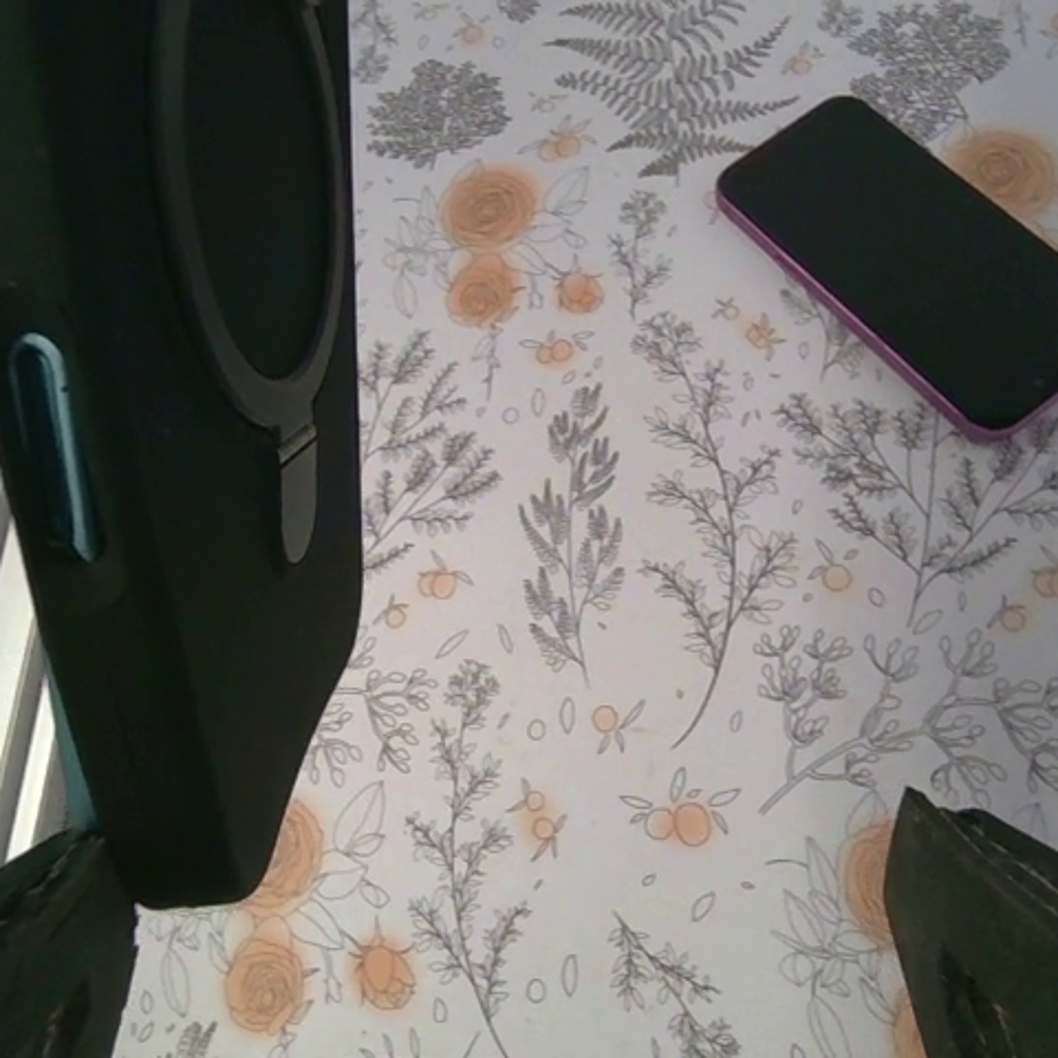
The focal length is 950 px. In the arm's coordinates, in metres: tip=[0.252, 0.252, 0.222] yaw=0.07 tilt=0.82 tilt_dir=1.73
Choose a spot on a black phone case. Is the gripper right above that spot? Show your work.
Black phone case: pixel (139, 120)
Spot straight below the gripper: (612, 899)
Gap right in the image ≈ -0.028 m
Gap up in the image ≈ 0.059 m
Image right, in the arm's axes = (cos(yaw), sin(yaw)) = (cos(0.07), sin(0.07)) = (0.998, 0.070)
Image up, in the arm's axes = (-sin(yaw), cos(yaw)) = (-0.070, 0.998)
Move = gap right × image right + gap up × image up = -0.028 × (0.998, 0.070) + 0.059 × (-0.070, 0.998) = (-0.032, 0.057) m
Goal = tip + move = (0.252, 0.252) + (-0.032, 0.057) = (0.220, 0.309) m
Distance to move = √((-0.032)² + 0.057²) = 0.065 m
Lined up (within 0.02 m)? 0.065 ≥ 0.02, so no
